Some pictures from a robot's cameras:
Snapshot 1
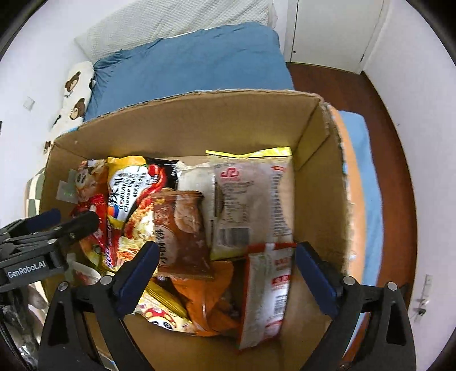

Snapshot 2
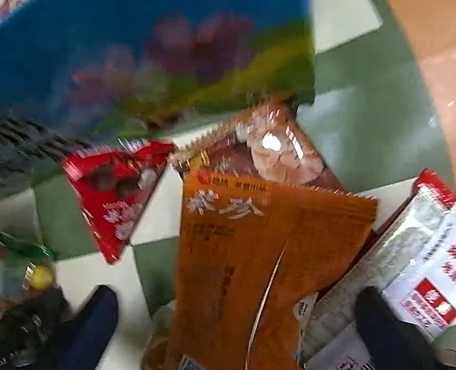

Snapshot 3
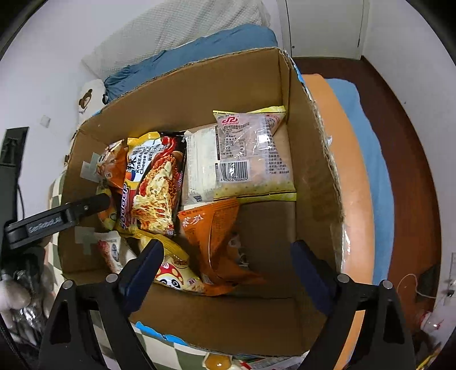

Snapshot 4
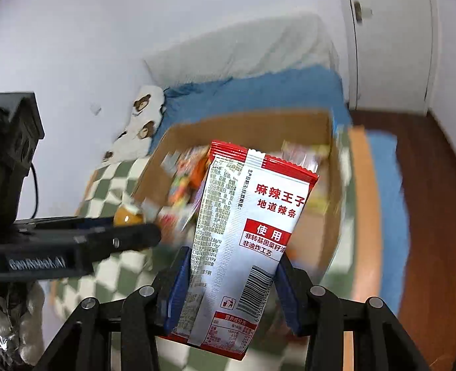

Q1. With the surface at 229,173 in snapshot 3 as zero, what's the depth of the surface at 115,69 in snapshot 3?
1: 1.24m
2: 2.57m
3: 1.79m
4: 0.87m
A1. 4: 0.87m

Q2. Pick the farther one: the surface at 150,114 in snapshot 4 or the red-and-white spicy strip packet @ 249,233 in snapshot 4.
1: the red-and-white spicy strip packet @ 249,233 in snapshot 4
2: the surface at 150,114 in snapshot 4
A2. 2: the surface at 150,114 in snapshot 4

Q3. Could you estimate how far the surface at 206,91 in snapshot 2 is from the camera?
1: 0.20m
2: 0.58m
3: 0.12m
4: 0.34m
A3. 3: 0.12m

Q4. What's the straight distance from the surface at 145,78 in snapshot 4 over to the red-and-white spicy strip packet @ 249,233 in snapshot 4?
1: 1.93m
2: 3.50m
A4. 1: 1.93m

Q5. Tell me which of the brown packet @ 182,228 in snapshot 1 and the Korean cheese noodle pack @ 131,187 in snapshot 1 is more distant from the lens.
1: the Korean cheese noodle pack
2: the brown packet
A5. 1: the Korean cheese noodle pack

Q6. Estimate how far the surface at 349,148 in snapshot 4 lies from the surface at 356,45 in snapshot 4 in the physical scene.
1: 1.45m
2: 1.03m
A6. 1: 1.45m

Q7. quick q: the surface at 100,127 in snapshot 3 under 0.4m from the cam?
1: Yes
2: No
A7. 1: Yes

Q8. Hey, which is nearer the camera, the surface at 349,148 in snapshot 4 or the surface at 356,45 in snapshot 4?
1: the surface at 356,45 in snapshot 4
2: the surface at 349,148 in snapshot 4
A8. 2: the surface at 349,148 in snapshot 4

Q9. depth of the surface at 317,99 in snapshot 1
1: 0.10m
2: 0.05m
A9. 1: 0.10m

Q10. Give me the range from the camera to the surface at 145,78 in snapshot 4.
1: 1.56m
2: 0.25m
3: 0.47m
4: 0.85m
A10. 1: 1.56m

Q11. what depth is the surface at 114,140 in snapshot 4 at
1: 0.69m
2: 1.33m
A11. 2: 1.33m

